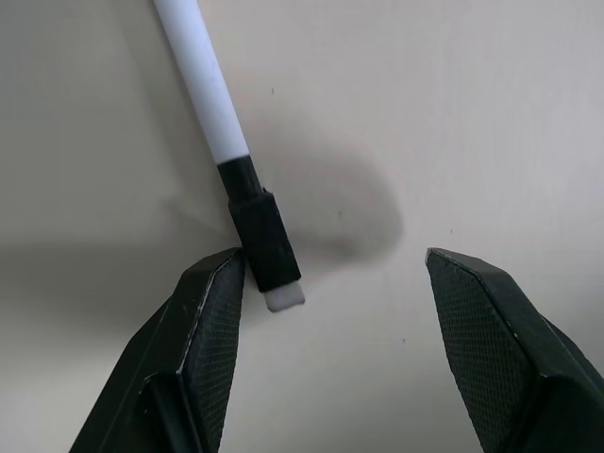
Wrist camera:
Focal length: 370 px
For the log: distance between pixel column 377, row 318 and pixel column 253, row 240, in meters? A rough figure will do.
About 0.05 meters, straight-line.

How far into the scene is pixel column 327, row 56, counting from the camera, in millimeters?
Roughly 103 millimeters from the viewpoint.

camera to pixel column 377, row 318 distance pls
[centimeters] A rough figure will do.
12 centimeters from the camera.

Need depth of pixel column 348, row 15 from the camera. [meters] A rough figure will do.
0.10 meters or so.

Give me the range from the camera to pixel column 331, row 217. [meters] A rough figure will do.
Looks like 0.11 meters.

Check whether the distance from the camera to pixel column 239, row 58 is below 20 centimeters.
yes

